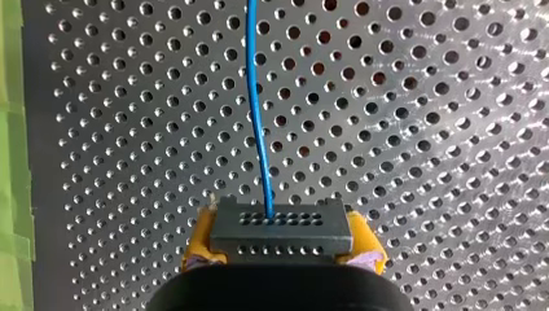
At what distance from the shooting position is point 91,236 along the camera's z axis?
13.61 inches

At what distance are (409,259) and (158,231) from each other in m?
0.21

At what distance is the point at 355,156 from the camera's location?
0.28 m

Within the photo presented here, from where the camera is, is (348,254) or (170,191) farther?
(170,191)

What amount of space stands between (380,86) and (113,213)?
0.784 ft

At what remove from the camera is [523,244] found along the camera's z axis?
0.28 meters

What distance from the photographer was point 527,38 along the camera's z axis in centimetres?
23.7

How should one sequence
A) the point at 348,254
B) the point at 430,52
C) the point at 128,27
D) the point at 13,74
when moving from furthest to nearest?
the point at 13,74
the point at 128,27
the point at 430,52
the point at 348,254

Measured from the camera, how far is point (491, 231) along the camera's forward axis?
0.937 ft

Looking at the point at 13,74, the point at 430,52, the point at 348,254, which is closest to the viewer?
the point at 348,254

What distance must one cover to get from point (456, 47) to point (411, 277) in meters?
0.18

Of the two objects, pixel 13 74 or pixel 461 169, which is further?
pixel 13 74

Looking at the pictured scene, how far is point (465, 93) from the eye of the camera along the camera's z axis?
25.2 cm

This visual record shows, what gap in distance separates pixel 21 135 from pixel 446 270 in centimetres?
35.4

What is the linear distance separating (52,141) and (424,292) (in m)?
0.32

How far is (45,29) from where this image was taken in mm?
278

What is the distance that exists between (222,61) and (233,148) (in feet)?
0.21

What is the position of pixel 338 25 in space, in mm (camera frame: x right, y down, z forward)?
(40, -89, 248)

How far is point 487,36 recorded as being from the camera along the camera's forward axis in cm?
23.7

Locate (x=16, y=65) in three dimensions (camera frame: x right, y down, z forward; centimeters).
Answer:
(-19.5, -7.6, 29.3)

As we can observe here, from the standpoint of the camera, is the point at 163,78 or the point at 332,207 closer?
the point at 332,207

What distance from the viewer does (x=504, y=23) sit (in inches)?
9.19

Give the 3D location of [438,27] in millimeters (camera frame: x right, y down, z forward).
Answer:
(99, -85, 240)
